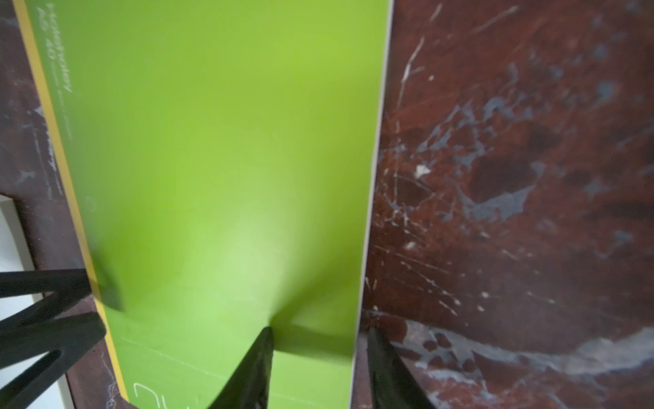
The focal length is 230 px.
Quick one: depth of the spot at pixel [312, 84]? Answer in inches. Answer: About 2.8 inches from the camera.
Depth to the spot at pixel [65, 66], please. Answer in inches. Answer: It's about 3.6 inches away.
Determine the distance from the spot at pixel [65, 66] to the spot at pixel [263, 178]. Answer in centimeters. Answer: 9.3 centimeters
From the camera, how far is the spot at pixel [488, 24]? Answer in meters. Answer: Roughly 0.062 meters from the viewpoint.
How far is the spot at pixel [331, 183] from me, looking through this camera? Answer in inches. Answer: About 3.1 inches from the camera.
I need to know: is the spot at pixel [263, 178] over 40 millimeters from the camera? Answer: yes
